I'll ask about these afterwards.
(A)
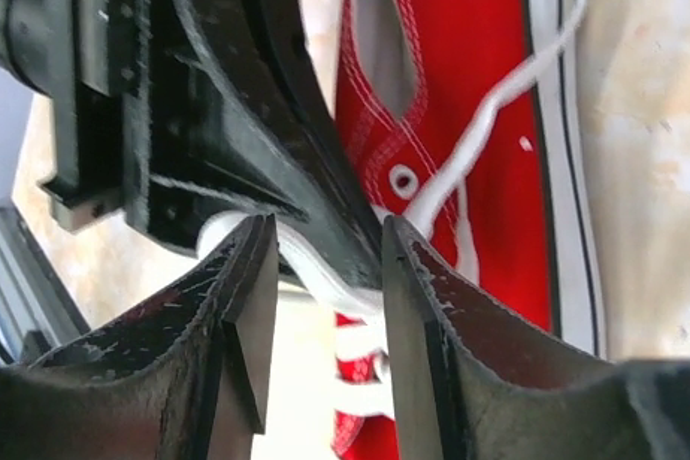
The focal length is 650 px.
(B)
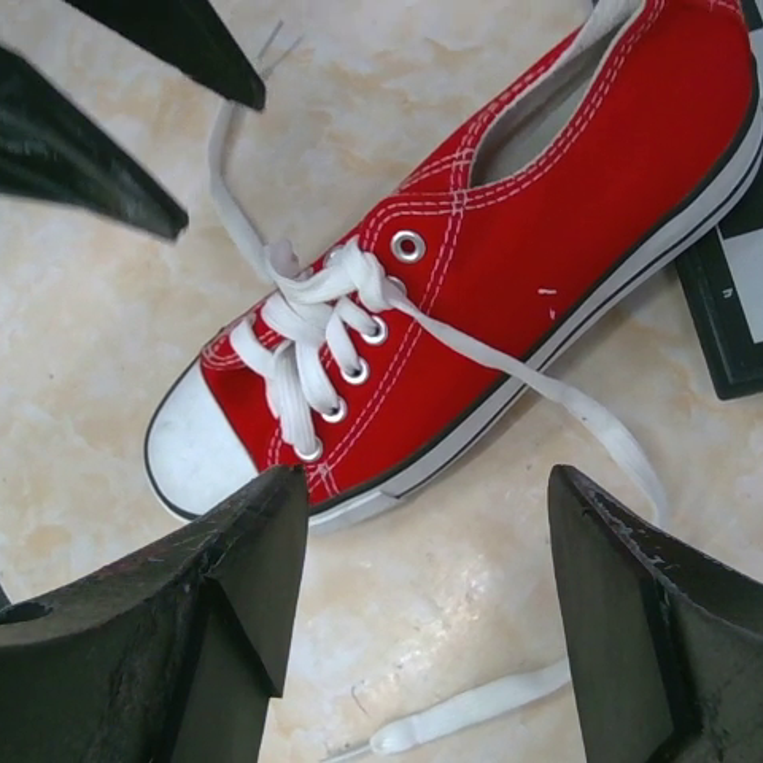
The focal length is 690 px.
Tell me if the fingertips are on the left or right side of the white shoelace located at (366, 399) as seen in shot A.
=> left
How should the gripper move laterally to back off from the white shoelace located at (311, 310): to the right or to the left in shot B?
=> right
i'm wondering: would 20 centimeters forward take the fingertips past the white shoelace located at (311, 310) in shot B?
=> yes
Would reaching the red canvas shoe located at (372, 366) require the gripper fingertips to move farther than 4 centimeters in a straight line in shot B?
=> yes
